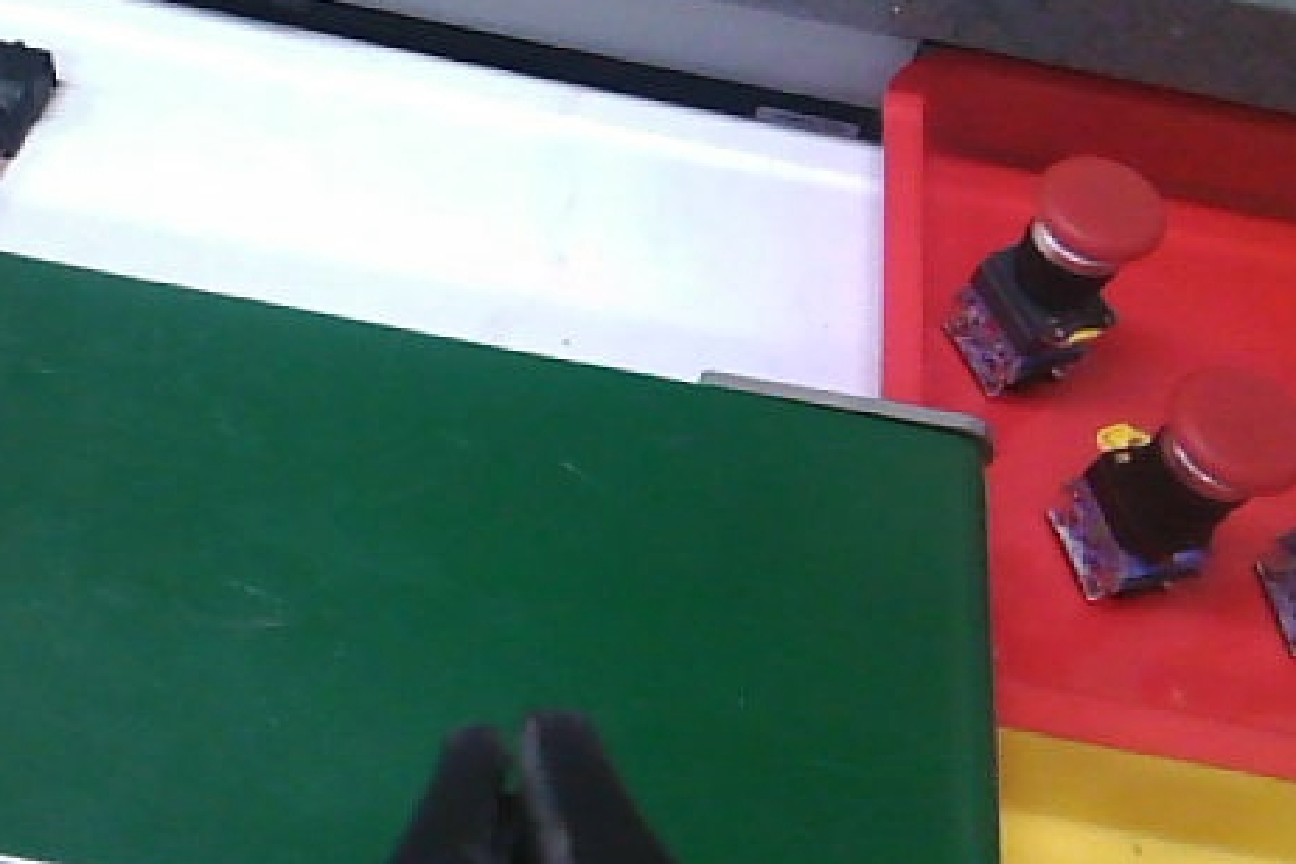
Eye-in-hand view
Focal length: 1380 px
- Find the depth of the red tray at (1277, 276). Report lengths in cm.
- Around 49.2 centimetres
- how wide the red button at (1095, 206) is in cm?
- Around 3.6 centimetres
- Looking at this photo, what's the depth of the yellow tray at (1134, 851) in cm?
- Around 37.5 centimetres
